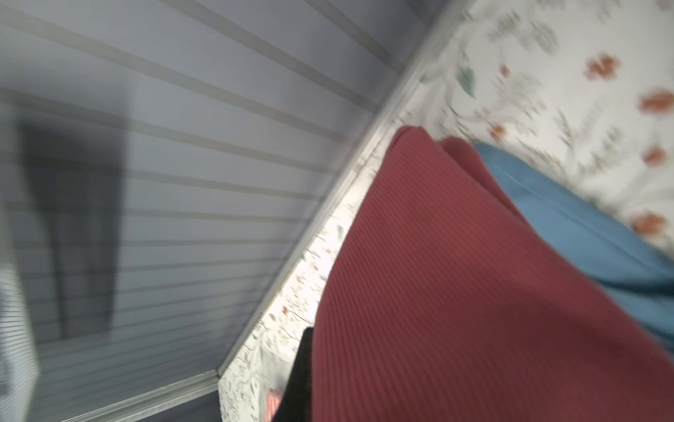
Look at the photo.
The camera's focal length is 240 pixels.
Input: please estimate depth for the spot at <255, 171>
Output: That's 32 cm.
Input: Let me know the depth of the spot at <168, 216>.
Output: Somewhere near 31 cm.
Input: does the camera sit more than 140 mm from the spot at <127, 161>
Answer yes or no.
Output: yes
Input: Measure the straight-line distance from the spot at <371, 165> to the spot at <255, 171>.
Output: Close to 16 cm.
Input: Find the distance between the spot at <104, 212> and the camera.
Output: 27 cm.
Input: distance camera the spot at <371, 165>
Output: About 33 cm.
